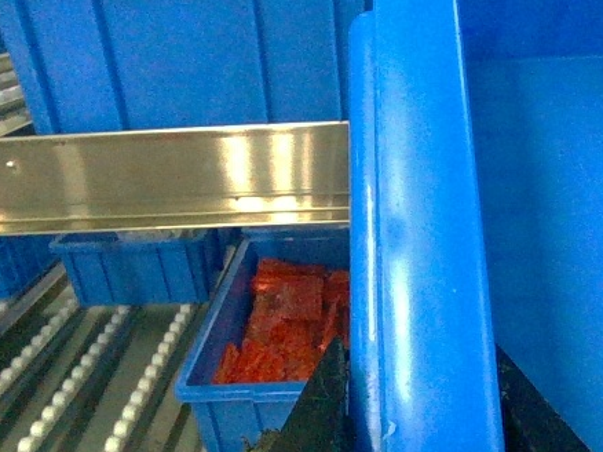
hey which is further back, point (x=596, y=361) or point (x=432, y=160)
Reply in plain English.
It's point (x=596, y=361).
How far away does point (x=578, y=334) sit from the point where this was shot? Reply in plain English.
Maybe 21.7 centimetres.
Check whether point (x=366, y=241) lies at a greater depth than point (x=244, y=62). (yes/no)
no
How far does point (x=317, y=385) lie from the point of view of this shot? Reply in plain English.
It's roughly 8.5 centimetres from the lens.
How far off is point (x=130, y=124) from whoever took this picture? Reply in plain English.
About 55.9 centimetres.
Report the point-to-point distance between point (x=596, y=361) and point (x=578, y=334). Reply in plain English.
I'd say 1.3 centimetres.
